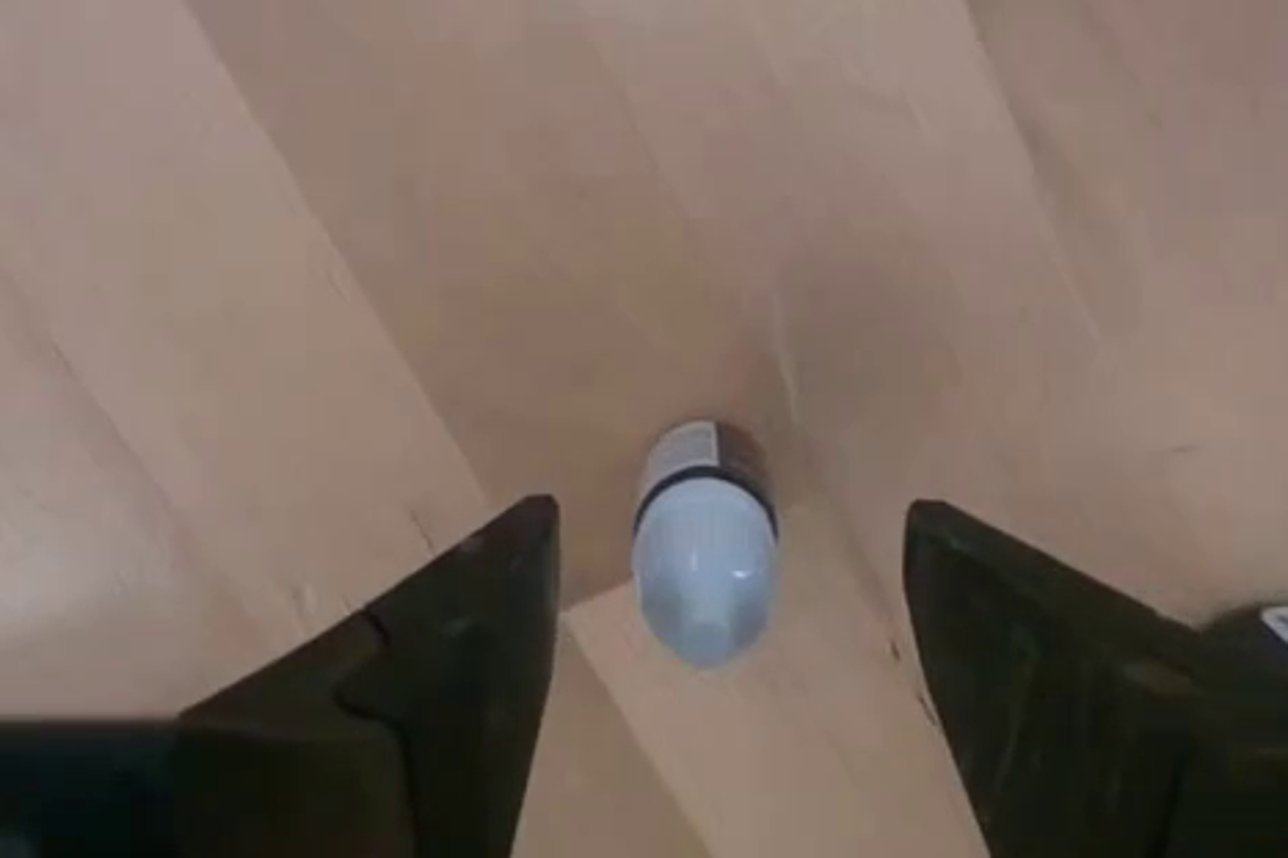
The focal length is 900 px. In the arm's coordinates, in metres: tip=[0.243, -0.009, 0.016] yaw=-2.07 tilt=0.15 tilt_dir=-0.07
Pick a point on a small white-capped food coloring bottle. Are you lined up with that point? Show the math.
Small white-capped food coloring bottle: pixel (701, 564)
Going straight down, the gripper lands at: (745, 560)
Gap right in the image ≈ -0.005 m
Gap up in the image ≈ -0.001 m
Image right, in the arm's axes = (cos(yaw), sin(yaw)) = (cos(-2.07), sin(-2.07)) = (-0.479, -0.878)
Image up, in the arm's axes = (-sin(yaw), cos(yaw)) = (0.878, -0.479)
Move = gap right × image right + gap up × image up = -0.005 × (-0.479, -0.878) + (-0.001) × (0.878, -0.479) = (0.002, 0.005) m
Target = tip + move = (0.243, -0.009) + (0.002, 0.005) = (0.245, -0.004) m
Distance to move = √(0.002² + 0.005²) = 0.005 m
Lined up (within 0.02 m)? 0.005 < 0.02, so yes
